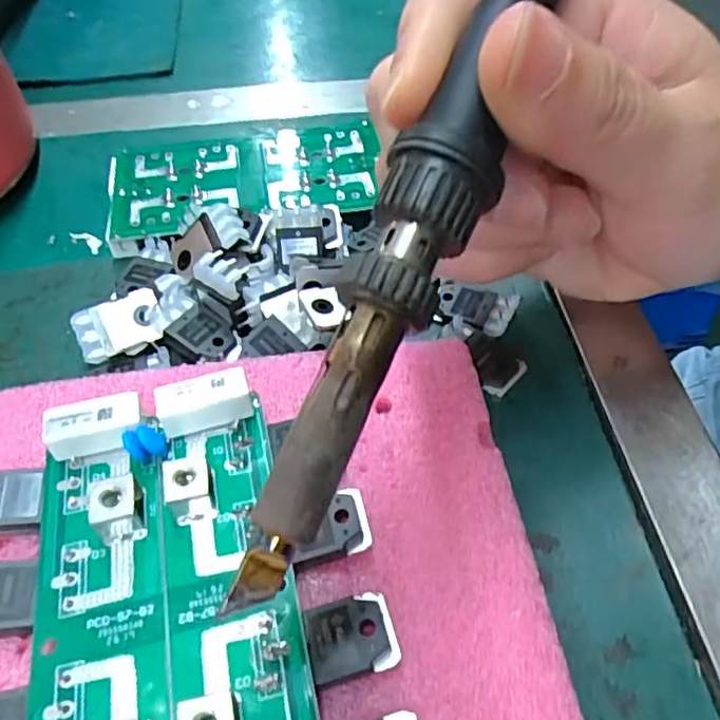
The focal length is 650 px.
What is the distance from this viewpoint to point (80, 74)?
314 mm

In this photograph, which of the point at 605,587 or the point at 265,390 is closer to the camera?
the point at 605,587

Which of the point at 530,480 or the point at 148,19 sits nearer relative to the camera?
the point at 530,480

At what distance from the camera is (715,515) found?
0.541ft

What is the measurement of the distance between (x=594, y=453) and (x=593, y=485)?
10 mm

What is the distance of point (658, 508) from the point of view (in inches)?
6.61

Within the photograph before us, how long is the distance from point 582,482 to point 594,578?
2.6 cm

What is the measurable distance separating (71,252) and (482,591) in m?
0.190

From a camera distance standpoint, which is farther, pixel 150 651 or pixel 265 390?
pixel 265 390

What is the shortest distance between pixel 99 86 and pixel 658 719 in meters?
0.325

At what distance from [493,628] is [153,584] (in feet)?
0.240

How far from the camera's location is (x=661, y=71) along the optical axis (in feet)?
0.467

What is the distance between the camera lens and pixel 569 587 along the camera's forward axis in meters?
0.159

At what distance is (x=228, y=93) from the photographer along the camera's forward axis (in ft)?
0.959

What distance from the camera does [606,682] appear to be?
145 mm

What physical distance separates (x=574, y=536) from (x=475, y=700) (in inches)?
2.07

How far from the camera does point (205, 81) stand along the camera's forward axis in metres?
0.303

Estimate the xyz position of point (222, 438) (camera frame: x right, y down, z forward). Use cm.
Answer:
(-3.4, 2.0, 16.3)

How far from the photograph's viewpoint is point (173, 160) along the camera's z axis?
25.4 centimetres

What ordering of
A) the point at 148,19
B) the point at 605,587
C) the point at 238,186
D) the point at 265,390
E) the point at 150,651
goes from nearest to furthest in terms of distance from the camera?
the point at 150,651 → the point at 605,587 → the point at 265,390 → the point at 238,186 → the point at 148,19

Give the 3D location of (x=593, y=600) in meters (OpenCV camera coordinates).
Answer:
(0.056, 0.057, 0.156)

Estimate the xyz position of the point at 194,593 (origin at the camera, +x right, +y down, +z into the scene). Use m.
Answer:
(-0.035, 0.049, 0.138)

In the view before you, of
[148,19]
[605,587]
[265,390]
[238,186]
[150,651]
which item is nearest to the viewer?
[150,651]
